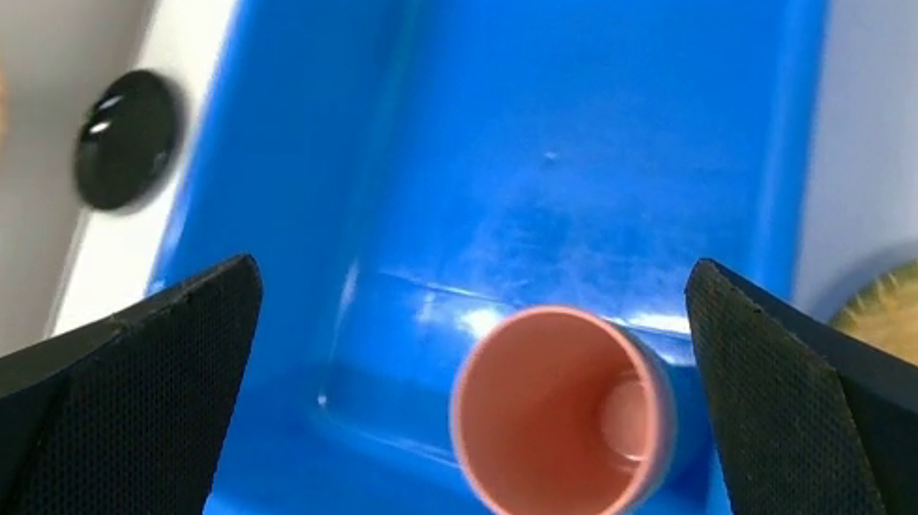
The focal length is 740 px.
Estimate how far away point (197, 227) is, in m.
0.464
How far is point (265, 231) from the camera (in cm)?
50.5
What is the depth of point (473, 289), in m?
0.510
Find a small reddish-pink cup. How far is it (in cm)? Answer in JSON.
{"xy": [564, 403], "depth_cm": 38.4}
